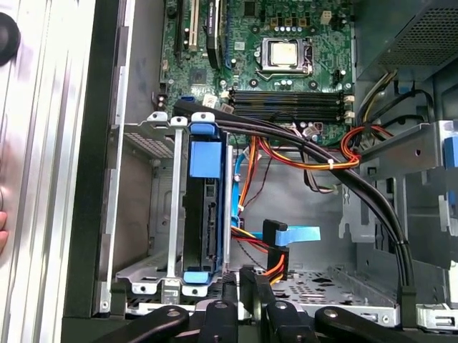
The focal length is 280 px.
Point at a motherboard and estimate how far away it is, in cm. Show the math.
Pixel: (256, 58)
Edges: (161, 72), (352, 72)
Size in the image = 352 - 161 = 191 px
True size ≈ 24.6 cm
Depth = focal length * true size / size in the image = 280 * 24.6 / 191 = 36.1 cm
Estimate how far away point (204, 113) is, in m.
0.209
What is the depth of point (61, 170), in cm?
37.4
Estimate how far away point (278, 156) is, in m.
0.279
